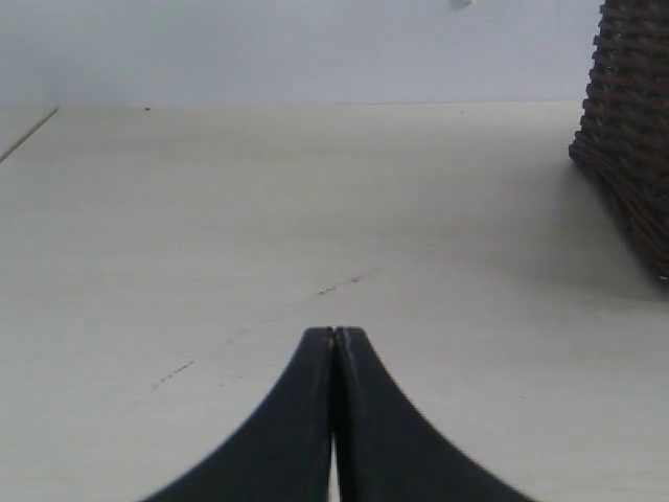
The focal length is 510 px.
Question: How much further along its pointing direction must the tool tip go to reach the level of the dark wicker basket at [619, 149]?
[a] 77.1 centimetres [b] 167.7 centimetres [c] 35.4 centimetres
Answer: [c]

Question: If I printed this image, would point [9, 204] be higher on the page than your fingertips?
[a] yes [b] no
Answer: [a]

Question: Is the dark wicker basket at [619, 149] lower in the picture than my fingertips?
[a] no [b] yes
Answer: [a]

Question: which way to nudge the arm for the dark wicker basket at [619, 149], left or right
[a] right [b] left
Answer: [a]

